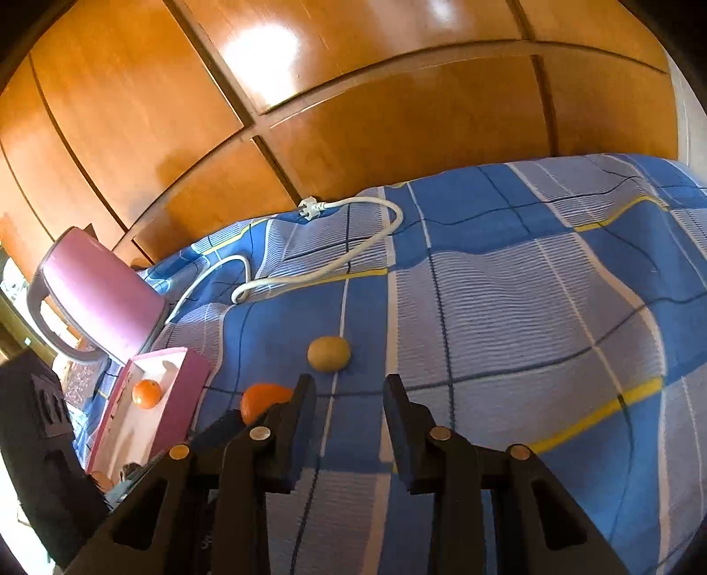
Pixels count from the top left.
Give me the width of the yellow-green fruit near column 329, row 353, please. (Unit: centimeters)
about 3.0 centimeters
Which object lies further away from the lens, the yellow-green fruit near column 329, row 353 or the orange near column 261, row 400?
the yellow-green fruit
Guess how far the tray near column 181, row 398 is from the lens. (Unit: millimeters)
about 199 millimeters
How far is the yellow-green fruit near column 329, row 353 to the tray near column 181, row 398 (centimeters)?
about 14.5 centimeters
